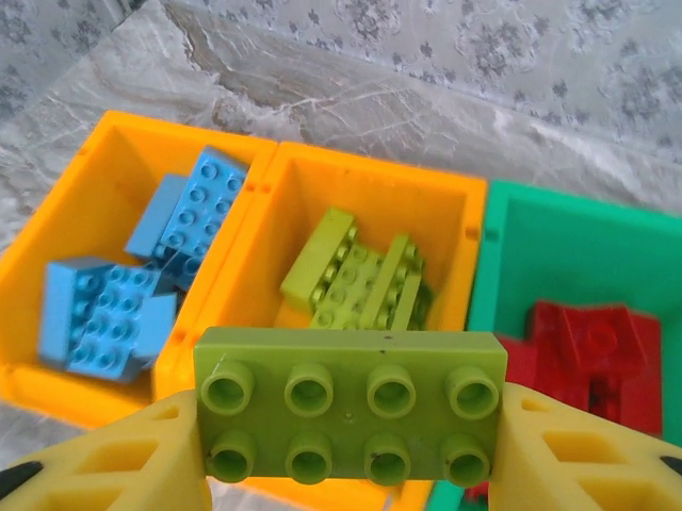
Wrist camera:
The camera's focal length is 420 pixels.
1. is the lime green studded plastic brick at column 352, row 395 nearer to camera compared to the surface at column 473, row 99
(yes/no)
Yes.
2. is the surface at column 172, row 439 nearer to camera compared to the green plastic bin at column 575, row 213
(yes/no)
Yes.
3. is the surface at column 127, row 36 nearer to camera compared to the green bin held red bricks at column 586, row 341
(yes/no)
No.
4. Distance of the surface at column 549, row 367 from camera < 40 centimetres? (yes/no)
Yes.
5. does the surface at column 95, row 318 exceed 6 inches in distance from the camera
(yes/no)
Yes.
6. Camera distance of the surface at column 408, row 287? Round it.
25 centimetres.
